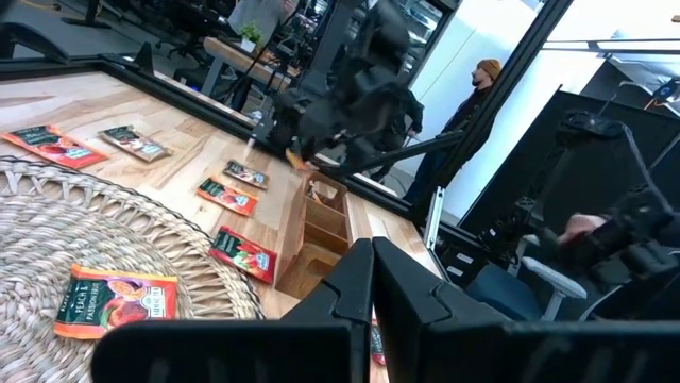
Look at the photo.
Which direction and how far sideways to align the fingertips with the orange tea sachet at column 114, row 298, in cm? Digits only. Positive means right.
-17.8
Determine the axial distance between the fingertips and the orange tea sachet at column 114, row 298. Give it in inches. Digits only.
4.4
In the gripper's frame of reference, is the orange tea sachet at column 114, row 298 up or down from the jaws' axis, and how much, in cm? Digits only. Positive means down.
10.2
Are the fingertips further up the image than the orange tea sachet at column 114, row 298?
yes
